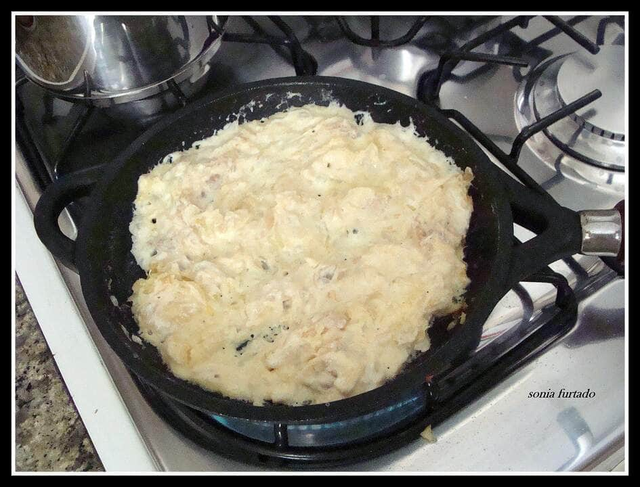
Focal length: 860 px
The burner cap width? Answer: Roughly 6.6cm.
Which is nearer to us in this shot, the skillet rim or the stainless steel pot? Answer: The skillet rim is nearer the lens.
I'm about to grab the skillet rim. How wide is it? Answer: 25.7cm
